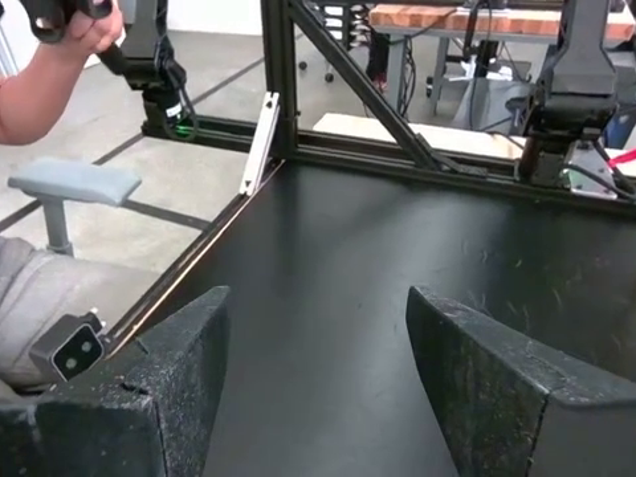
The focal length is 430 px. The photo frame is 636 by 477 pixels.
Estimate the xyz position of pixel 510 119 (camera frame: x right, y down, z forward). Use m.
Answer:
(0.939, -0.581, 2.175)

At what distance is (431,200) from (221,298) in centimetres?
52.2

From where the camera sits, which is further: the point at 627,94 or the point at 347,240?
the point at 627,94

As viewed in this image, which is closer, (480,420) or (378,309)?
(480,420)

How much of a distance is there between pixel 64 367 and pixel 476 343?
0.368 m

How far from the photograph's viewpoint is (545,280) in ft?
1.523

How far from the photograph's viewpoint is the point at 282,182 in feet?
2.065

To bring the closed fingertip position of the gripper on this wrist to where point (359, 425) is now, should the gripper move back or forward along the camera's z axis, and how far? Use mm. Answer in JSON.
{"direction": "forward", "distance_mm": 228}

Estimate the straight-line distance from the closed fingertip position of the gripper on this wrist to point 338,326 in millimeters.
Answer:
314

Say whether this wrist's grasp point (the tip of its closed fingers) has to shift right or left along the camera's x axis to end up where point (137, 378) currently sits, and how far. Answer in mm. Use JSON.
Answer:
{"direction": "left", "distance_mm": 30}

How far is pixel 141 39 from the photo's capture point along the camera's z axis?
629mm

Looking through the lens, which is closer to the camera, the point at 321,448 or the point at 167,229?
the point at 321,448

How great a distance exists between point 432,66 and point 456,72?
0.152 m

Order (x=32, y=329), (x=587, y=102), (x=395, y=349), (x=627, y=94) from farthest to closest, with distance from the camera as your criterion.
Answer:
(x=627, y=94)
(x=32, y=329)
(x=587, y=102)
(x=395, y=349)

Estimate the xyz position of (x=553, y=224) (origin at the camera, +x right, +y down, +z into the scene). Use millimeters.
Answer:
(283, -17, 540)

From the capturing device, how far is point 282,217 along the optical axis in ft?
1.833

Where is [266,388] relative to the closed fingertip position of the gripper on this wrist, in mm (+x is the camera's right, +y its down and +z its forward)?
(-46, 108, 253)

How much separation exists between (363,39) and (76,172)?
4.510 ft

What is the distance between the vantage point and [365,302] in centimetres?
44.0

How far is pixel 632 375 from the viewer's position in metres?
0.373

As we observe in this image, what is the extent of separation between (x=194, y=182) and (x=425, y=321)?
2253 millimetres

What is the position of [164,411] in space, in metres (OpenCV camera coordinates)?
(-0.023, 0.026, 0.062)

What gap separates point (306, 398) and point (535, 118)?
1.382ft

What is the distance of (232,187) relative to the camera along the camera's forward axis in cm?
215.5

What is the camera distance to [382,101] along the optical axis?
1.929 feet

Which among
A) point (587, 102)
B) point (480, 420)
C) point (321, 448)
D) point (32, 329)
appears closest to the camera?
point (480, 420)

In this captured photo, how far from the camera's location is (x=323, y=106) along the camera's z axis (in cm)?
255.4
